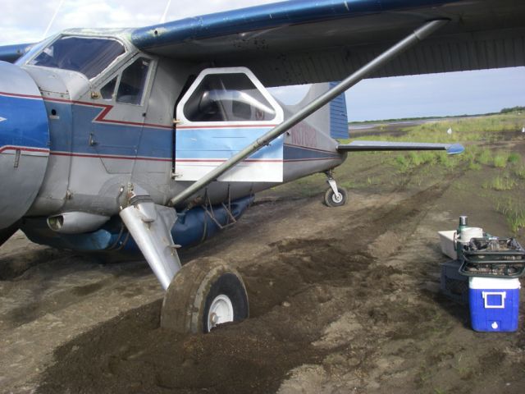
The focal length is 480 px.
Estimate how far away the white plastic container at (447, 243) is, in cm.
619.9
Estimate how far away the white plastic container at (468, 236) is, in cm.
496.9
